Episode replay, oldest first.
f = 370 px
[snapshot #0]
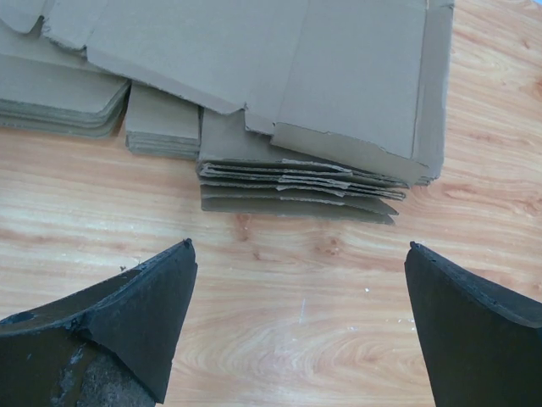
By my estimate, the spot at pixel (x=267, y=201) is 29 cm from the camera.
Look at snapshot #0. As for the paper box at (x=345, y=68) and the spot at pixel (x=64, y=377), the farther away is the paper box at (x=345, y=68).
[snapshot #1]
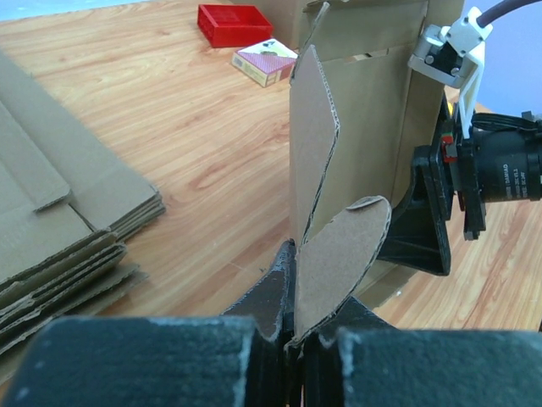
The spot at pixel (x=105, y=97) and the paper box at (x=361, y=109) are 32 cm apart.
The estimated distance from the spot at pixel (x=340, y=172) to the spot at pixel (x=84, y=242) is 18 cm.
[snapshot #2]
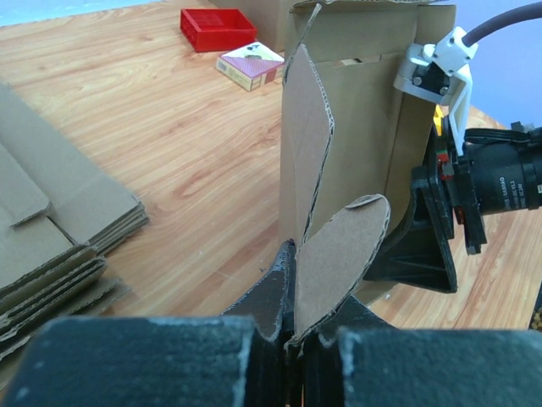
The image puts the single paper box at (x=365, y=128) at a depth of 27 cm.
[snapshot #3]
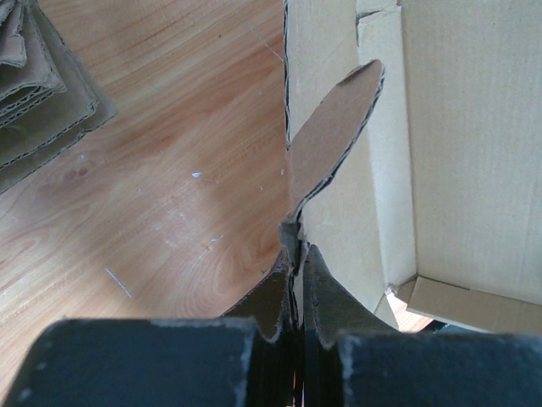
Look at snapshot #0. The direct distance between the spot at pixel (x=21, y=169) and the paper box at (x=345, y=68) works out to 30 cm.
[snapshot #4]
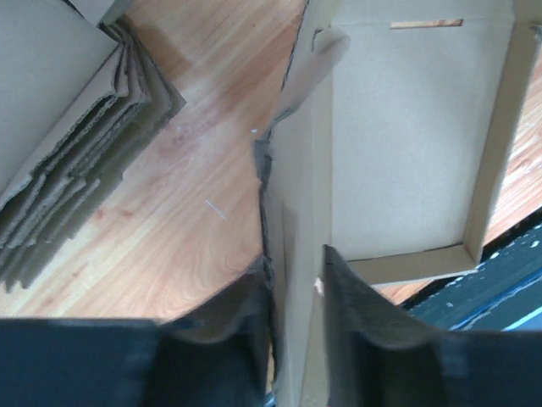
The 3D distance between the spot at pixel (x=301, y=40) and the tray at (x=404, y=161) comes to 12 cm.
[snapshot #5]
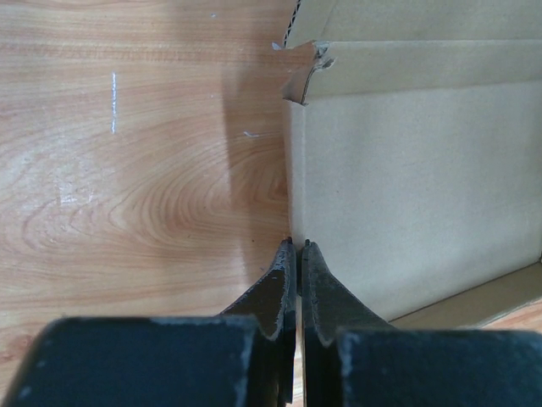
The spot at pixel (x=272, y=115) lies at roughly 17 cm from the camera.
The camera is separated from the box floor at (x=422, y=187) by 19 cm.
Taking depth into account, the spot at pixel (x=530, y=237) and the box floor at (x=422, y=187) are 11 cm apart.
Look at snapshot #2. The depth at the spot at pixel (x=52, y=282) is 23 cm.
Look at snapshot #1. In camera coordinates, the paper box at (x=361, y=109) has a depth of 25 cm.
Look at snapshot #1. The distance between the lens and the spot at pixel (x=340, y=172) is 27 cm.
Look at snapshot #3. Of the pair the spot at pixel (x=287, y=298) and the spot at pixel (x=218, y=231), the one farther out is the spot at pixel (x=218, y=231).
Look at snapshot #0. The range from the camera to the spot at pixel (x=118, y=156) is 32 cm.
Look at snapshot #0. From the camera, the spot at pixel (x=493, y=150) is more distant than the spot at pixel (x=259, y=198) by 15 cm.
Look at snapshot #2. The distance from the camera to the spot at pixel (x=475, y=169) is 25 cm.
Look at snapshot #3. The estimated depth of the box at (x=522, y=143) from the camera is 19 cm.
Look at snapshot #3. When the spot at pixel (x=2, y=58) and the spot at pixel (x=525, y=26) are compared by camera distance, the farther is the spot at pixel (x=525, y=26).
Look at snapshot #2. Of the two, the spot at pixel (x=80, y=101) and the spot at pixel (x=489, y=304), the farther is the spot at pixel (x=80, y=101).
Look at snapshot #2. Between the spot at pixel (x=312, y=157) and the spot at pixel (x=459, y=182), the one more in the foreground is the spot at pixel (x=312, y=157).
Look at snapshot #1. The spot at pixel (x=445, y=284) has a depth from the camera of 37 cm.
